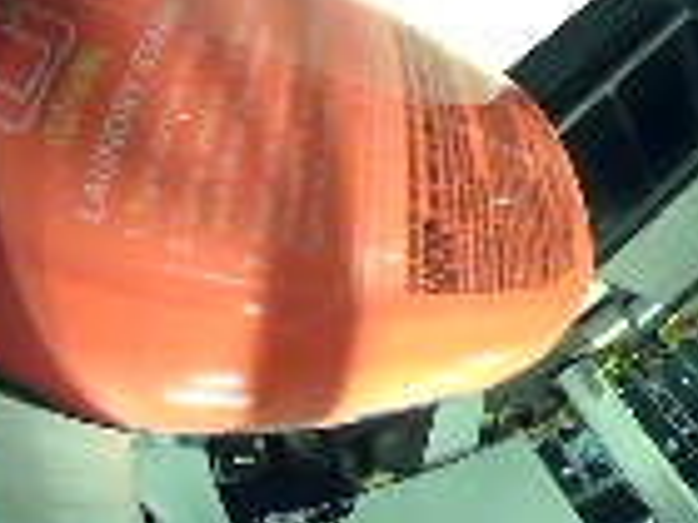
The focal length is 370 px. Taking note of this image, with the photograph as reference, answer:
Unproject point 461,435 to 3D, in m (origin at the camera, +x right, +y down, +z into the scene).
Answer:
(0.926, 1.726, 3.514)

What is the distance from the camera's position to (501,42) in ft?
1.115

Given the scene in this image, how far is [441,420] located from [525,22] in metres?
3.661

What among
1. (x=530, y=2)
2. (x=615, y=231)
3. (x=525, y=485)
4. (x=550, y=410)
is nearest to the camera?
(x=530, y=2)

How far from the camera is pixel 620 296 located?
3.645m

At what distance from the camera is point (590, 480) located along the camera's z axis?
14.823ft

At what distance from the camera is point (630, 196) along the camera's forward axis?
6.454 ft

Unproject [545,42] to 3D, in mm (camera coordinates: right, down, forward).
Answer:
(634, -766, 1026)

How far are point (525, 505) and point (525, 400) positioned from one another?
2.431 m

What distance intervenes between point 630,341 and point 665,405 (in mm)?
1194

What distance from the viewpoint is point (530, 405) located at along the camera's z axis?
5.116m

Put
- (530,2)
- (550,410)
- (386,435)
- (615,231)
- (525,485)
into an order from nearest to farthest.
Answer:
(530,2), (615,231), (525,485), (386,435), (550,410)

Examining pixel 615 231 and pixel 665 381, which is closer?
pixel 615 231

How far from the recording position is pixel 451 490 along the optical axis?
3.133 meters

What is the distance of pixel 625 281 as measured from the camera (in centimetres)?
114.6

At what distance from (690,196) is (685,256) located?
28.04 inches

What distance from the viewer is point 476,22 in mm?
320

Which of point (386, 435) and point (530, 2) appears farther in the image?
point (386, 435)

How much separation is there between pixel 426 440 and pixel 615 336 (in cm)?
306.2

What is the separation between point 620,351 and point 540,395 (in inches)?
53.83

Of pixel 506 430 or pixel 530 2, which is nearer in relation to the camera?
pixel 530 2

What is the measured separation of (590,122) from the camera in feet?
4.459

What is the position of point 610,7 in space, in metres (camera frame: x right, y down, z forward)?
(0.881, -0.931, 0.913)
